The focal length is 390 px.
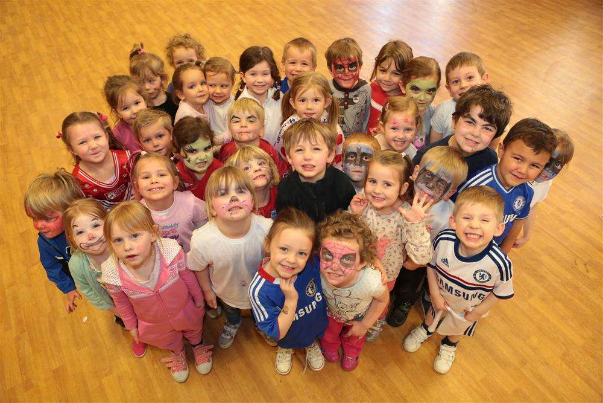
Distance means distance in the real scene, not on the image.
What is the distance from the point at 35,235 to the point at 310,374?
7.96 feet

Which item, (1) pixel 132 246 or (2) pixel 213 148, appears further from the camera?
(2) pixel 213 148

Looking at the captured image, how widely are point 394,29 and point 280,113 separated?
3.81 m

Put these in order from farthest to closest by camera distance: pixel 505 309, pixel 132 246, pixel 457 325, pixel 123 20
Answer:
pixel 123 20
pixel 505 309
pixel 457 325
pixel 132 246

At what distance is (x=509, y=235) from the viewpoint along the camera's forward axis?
236 centimetres

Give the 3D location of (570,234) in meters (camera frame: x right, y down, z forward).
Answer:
(2.14, 0.26, 3.13)

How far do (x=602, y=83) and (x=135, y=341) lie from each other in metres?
5.68

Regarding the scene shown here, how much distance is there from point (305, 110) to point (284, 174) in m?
0.45

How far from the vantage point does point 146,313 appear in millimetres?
2027

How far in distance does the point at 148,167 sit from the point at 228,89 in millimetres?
1112

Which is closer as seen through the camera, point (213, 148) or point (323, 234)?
point (323, 234)

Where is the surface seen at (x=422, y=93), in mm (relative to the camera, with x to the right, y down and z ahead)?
(825, -732, 2680)

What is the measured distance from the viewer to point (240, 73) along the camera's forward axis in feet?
9.73

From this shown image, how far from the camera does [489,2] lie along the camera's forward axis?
6559 millimetres

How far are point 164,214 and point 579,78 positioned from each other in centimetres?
520

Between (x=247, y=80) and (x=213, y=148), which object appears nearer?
(x=213, y=148)

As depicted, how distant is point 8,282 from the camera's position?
2812 mm

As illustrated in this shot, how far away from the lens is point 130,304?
2.04 meters

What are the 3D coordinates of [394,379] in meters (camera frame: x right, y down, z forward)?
(0.55, 1.05, 2.32)

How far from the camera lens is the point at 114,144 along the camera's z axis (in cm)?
264

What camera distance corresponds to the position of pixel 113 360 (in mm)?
2422

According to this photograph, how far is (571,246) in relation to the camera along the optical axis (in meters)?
3.04

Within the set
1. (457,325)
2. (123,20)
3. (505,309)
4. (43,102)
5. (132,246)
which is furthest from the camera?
(123,20)
